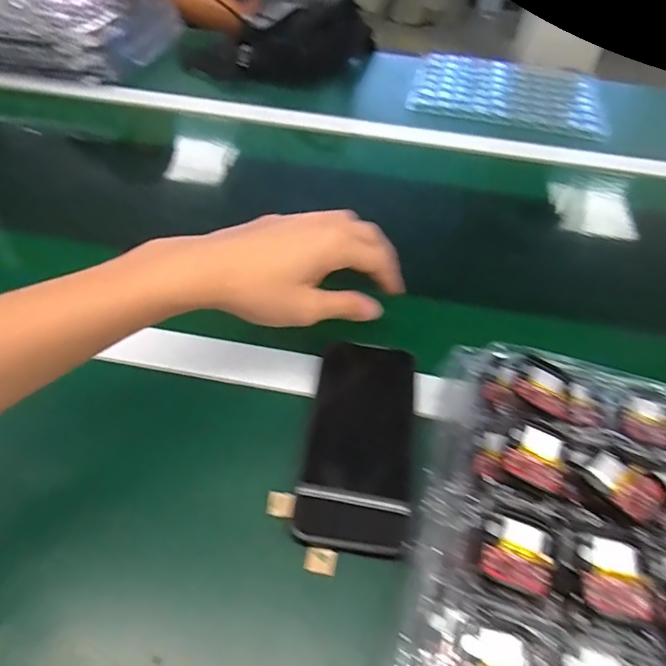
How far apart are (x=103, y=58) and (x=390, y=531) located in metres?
0.783

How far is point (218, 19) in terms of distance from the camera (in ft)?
3.031

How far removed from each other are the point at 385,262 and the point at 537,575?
9.17 inches

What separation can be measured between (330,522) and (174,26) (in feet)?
2.993

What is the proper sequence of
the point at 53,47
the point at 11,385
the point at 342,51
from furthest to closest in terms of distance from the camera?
the point at 342,51
the point at 53,47
the point at 11,385

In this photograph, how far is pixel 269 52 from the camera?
78.7cm

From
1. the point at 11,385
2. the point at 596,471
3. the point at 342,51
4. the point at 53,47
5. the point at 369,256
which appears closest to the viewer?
the point at 11,385

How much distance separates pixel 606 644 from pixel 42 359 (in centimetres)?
31.4

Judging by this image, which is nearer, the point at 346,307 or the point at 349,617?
the point at 349,617

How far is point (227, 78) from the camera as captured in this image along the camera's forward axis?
0.782m

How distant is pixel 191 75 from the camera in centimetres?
79.6

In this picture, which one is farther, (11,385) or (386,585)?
(386,585)

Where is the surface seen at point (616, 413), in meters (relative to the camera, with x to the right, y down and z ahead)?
(0.191, 0.054, 0.336)

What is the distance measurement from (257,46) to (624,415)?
74.0 cm

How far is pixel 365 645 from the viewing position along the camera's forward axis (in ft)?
0.926

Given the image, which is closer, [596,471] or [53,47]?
[596,471]

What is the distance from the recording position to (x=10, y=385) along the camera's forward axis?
0.259 meters

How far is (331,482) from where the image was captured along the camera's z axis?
13.27 inches

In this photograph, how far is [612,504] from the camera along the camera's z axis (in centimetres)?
27.3

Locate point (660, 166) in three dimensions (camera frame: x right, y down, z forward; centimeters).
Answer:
(46.3, -23.6, 70.3)

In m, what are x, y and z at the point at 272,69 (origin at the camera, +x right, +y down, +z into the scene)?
(-0.099, -0.430, 0.812)

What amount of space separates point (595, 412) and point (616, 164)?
1.720 feet

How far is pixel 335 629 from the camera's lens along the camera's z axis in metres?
0.296
